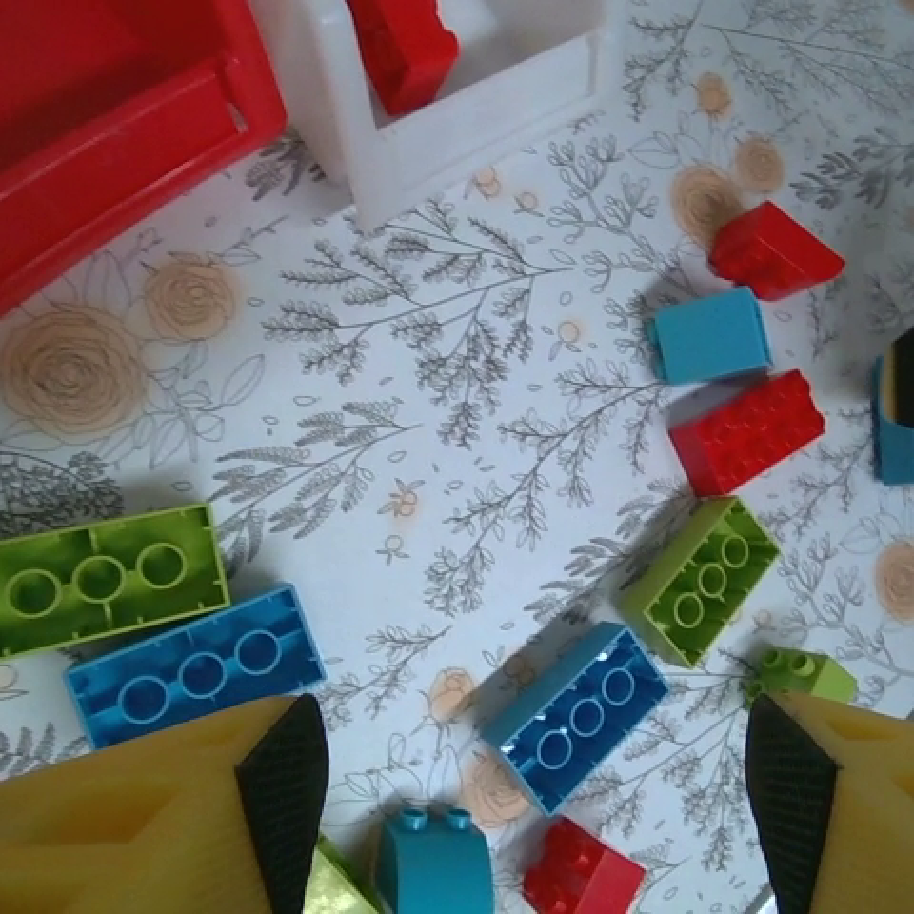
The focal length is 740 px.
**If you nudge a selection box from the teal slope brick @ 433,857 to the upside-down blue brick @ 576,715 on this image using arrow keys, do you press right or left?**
right

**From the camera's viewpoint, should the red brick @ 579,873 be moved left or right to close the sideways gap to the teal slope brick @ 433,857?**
left

